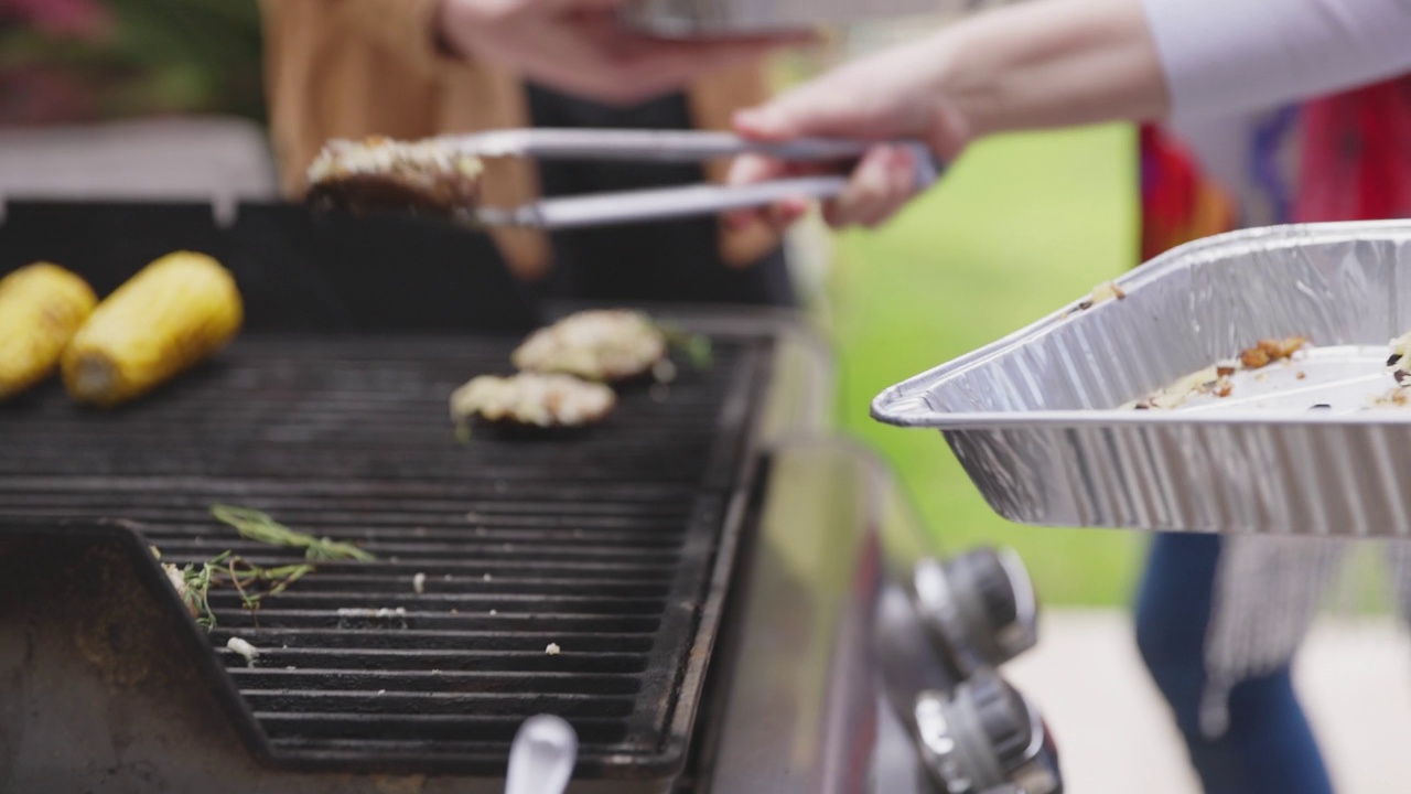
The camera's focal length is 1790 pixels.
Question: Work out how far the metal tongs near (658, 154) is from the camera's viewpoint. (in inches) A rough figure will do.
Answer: Approx. 34 inches

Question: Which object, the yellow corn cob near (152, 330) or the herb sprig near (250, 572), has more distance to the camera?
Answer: The yellow corn cob

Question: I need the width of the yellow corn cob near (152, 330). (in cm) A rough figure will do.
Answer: Approx. 5 centimeters

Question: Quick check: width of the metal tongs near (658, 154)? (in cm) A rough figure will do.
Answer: Approx. 4 centimeters

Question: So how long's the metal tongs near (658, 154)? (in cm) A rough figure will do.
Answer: Approx. 28 centimeters

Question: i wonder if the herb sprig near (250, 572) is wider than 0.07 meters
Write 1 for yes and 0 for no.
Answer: 0

